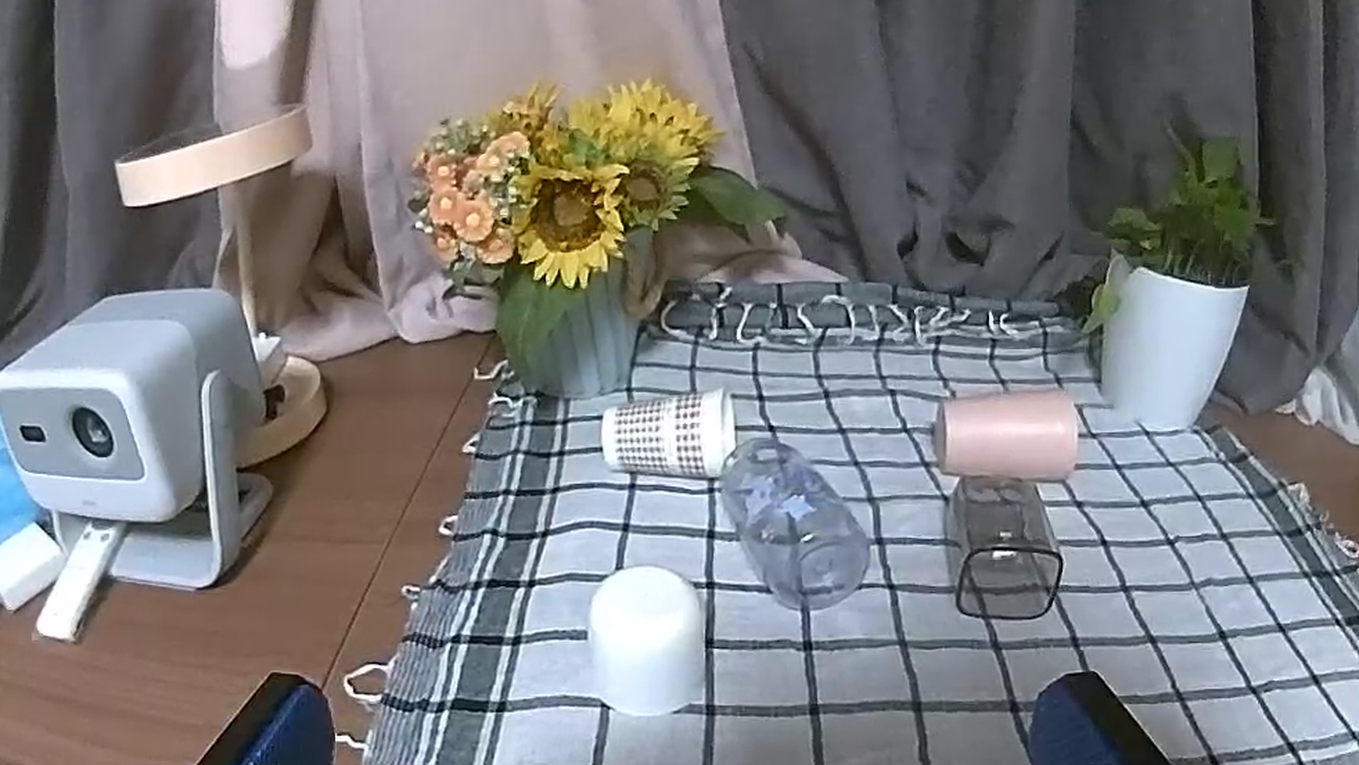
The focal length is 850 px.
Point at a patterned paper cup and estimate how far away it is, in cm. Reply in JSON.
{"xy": [669, 430], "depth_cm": 62.2}
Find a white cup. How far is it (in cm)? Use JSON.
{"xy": [644, 642], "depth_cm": 43.6}
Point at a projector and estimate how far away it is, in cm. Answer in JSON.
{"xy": [122, 427], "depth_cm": 45.0}
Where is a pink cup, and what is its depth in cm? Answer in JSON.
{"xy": [1005, 437], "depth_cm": 61.6}
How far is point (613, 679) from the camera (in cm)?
44.8
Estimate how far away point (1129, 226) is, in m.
0.642
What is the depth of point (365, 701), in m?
0.460
